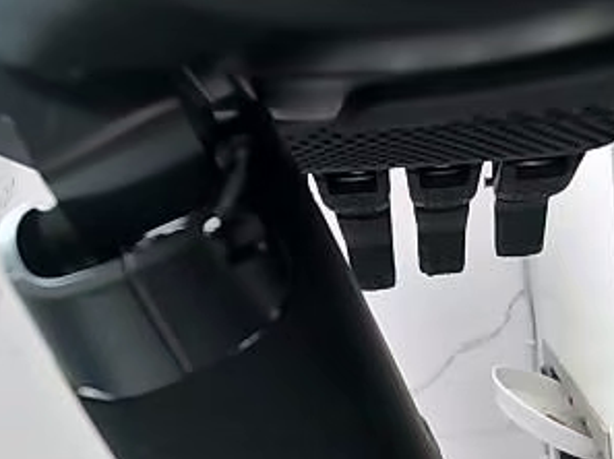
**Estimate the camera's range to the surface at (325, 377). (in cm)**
Approximately 6.1 cm.

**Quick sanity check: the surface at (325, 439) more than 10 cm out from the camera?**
no

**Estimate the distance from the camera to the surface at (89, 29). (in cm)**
I'd say 5.5 cm.

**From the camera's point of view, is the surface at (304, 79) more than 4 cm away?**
yes

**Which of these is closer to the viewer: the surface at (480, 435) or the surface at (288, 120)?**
The closer one is the surface at (288, 120).

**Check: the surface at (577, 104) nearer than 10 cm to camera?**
yes

